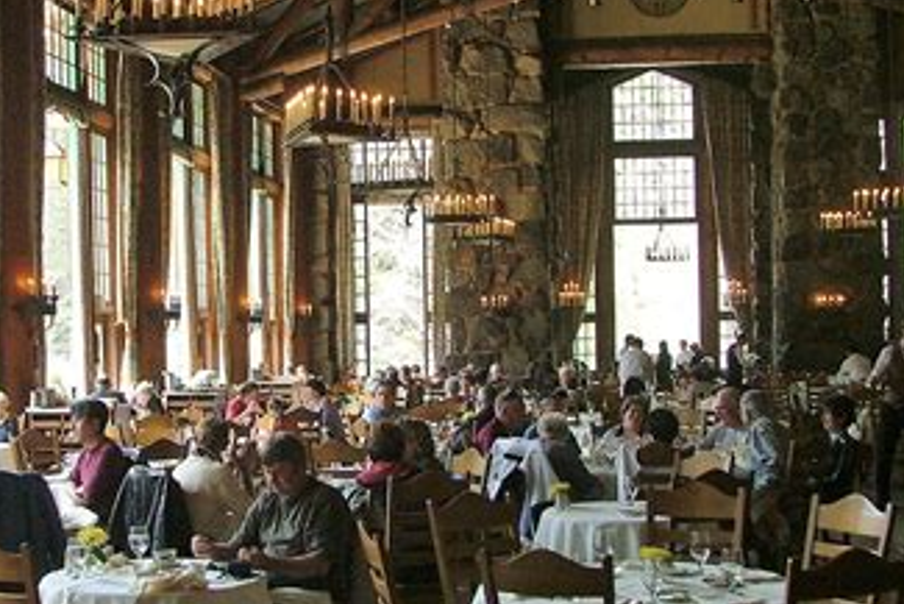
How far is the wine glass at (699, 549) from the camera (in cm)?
669.9
